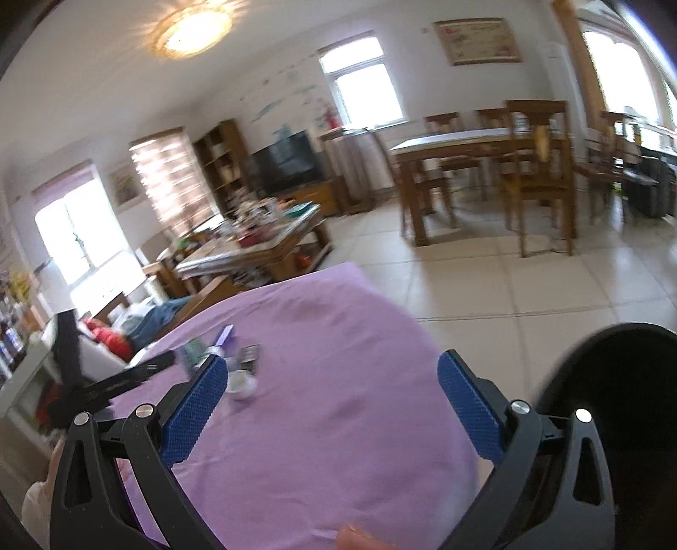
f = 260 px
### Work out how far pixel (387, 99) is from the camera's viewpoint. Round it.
The camera is 259 cm from pixel (387, 99).

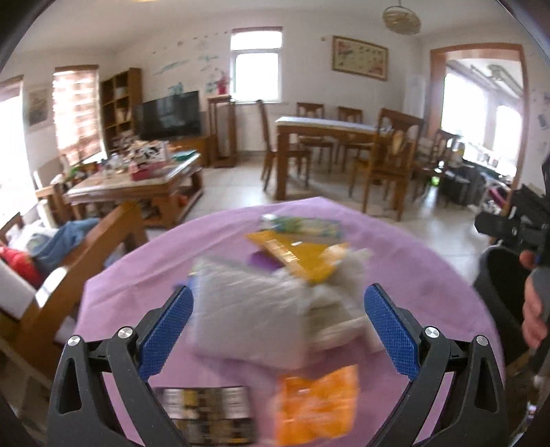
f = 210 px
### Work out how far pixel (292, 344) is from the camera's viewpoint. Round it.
The camera is 16 cm from pixel (292, 344).

